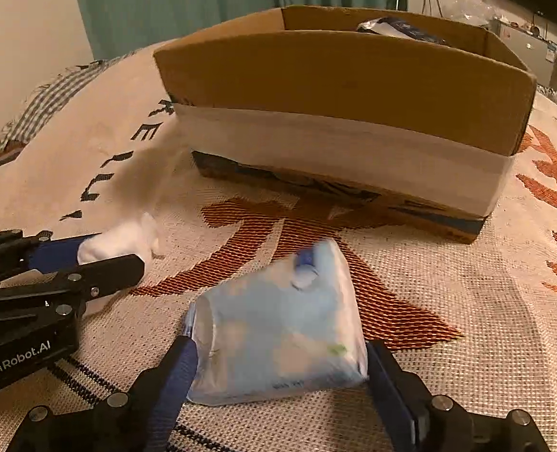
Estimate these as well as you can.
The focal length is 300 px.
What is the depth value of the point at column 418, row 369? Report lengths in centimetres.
Around 9.7 centimetres.

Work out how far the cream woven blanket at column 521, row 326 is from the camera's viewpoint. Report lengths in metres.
I'd estimate 0.095 metres.

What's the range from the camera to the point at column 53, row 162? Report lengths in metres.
Roughly 0.270 metres.

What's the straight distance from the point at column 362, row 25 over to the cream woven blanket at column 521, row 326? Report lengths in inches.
Straight line: 9.6 inches.

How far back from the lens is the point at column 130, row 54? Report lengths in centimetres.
I'd estimate 63.2 centimetres.

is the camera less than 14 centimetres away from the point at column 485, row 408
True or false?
True

